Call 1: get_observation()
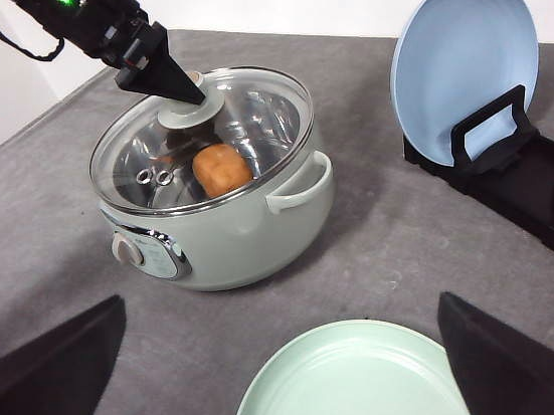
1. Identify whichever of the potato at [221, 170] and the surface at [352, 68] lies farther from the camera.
The surface at [352, 68] sits farther back.
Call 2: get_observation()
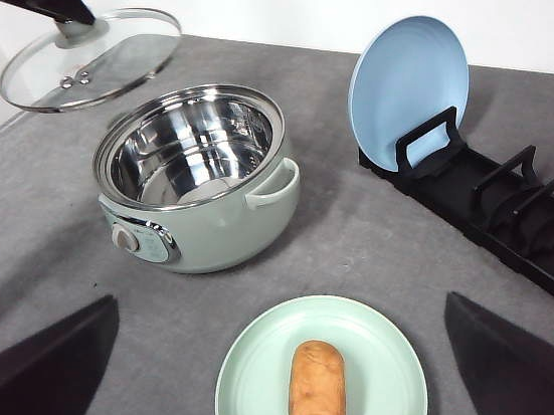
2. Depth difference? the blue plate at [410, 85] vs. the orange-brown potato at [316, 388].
The blue plate at [410, 85] is farther by 20.9 centimeters.
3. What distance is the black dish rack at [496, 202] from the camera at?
56.0 centimeters.
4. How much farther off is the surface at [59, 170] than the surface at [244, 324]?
The gap is 26.0 centimeters.
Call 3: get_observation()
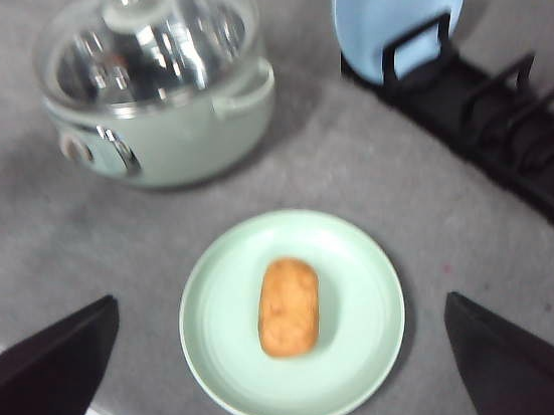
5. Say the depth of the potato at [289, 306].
Maybe 37.8 centimeters.
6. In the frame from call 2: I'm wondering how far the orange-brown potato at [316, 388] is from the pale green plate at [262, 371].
My estimate is 8.4 centimeters.
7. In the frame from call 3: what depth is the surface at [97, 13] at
It's 51.6 centimeters away.
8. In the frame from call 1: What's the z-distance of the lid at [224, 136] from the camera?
It's about 55.5 centimeters away.
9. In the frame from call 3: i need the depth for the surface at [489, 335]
Looks like 9.9 centimeters.
